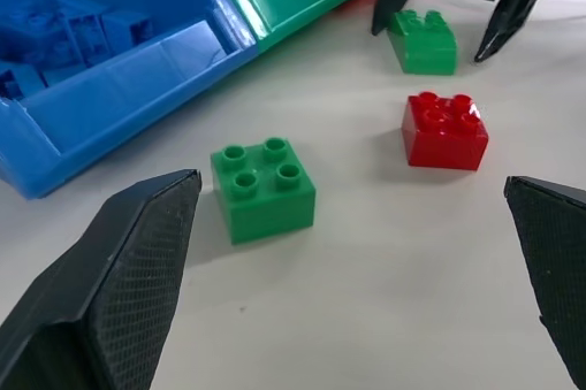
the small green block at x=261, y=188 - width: 3 cm.
